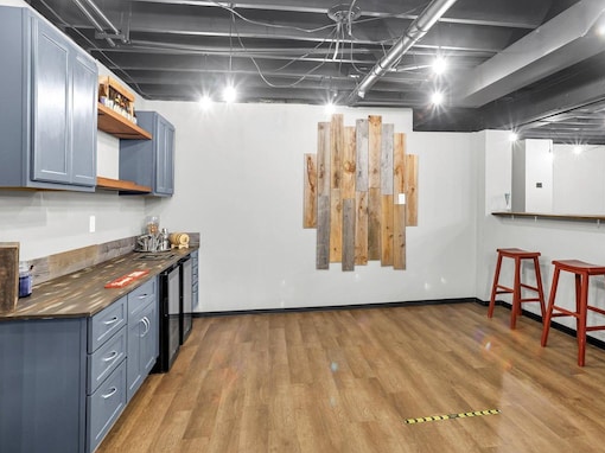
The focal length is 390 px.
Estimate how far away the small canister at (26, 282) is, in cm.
217.3
